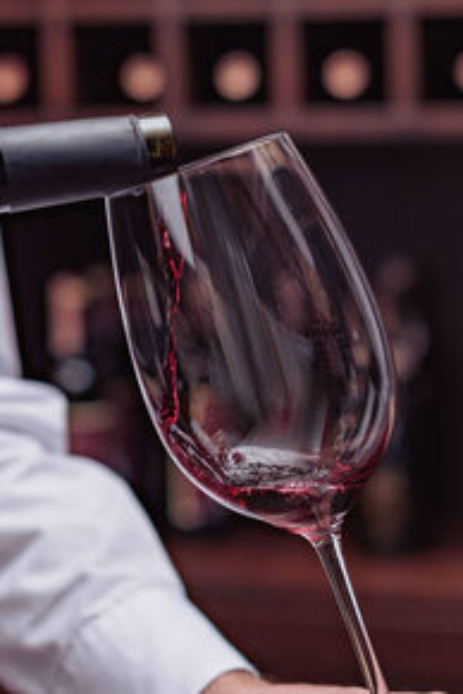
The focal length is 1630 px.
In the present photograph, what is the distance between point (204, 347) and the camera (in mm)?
619

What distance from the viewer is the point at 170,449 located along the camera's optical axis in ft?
2.14

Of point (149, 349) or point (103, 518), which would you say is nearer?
point (149, 349)

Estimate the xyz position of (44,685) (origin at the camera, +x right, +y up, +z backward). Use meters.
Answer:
(-0.10, -0.18, -0.84)

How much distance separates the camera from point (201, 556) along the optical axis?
5.95 feet

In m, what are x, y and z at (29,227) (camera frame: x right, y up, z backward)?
(-0.25, 0.15, -2.03)

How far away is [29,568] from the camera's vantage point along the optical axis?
842 mm

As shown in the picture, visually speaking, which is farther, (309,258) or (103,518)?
(103,518)

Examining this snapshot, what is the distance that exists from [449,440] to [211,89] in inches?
20.5

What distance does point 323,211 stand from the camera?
0.63m

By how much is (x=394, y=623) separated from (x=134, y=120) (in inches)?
49.2

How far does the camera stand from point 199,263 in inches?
24.2

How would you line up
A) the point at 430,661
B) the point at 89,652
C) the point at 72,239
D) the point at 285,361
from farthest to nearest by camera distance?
1. the point at 72,239
2. the point at 430,661
3. the point at 89,652
4. the point at 285,361

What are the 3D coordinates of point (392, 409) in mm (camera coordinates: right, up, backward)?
(64, -25, -648)

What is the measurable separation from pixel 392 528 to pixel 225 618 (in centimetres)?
22

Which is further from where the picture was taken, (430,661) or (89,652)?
(430,661)

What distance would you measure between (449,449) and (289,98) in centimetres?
52

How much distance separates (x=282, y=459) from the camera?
63 centimetres

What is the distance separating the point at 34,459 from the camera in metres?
0.88

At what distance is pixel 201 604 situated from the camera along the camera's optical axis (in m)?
1.76

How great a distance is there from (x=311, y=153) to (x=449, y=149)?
177 millimetres

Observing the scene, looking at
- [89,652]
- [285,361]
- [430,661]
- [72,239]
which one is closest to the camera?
[285,361]

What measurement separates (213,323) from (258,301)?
19 millimetres
